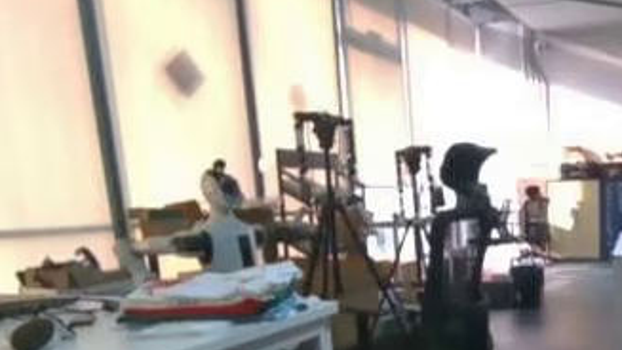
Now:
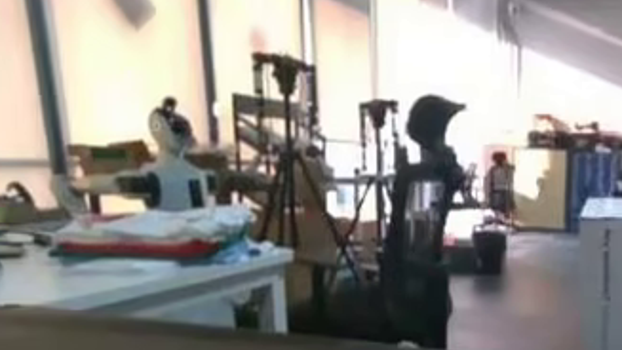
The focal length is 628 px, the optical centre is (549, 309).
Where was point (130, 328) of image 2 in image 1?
out of view
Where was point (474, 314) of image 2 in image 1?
[515, 349]
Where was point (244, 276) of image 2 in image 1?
[293, 330]
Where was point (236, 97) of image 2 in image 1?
[280, 152]
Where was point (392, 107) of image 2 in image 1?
[426, 152]
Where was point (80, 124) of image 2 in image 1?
[139, 189]
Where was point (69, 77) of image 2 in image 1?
[128, 145]
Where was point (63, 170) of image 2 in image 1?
[125, 233]
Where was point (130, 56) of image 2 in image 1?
[182, 122]
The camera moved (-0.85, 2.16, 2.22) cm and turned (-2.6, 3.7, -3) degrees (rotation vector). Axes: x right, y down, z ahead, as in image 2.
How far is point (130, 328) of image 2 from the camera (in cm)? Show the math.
Match in image 1: out of view, so can't triangulate
Depth by eye ≈ 71.6 cm
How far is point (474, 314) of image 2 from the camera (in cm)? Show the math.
Match in image 1: (515, 349)
Lens distortion: small
With the camera's turn undone = (515, 349) rotated by (2.6, -3.7, 3) degrees = (473, 318)
Shift in y = 318 - 314 = 4 px, too small to triangulate
Depth by eye ≈ 391.3 cm
